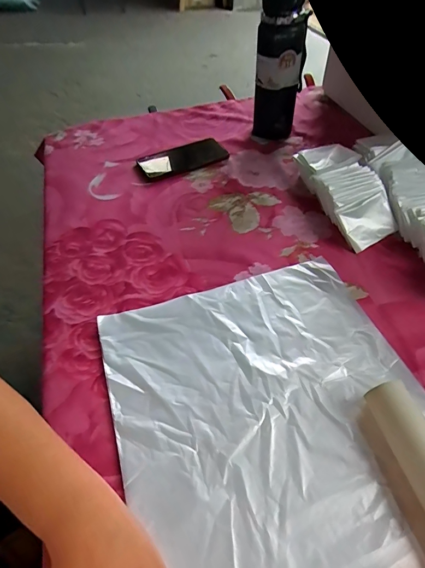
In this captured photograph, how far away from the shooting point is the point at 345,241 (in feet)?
1.639

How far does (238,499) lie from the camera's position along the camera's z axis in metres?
0.301

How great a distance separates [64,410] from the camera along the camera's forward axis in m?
0.362

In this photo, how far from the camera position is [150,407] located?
357 millimetres

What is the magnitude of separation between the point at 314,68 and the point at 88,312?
902mm

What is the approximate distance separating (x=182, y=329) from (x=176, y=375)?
0.056 metres

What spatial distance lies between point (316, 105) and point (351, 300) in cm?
52.3

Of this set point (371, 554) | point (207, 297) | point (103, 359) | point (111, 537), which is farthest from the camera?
point (207, 297)

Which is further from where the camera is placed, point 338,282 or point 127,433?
point 338,282

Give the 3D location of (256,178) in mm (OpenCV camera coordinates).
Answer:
(75, -180, 594)

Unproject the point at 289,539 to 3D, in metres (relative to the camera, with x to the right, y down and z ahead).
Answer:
(0.063, 0.208, 0.283)

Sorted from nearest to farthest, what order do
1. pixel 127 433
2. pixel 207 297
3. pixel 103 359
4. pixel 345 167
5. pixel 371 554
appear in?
1. pixel 371 554
2. pixel 127 433
3. pixel 103 359
4. pixel 207 297
5. pixel 345 167

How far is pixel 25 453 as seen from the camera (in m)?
0.262

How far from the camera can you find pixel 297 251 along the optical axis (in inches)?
19.40

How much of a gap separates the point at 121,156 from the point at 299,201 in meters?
0.334

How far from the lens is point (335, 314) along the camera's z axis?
16.60 inches

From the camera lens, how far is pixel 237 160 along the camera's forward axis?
62.6 cm

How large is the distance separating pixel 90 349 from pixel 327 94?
29.49 inches

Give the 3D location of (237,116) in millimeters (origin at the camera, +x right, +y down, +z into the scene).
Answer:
(53, -354, 736)

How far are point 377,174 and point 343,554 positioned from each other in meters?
0.481

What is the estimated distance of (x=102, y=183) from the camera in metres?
0.607

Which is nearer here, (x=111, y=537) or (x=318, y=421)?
(x=111, y=537)

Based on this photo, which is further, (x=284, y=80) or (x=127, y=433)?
(x=284, y=80)
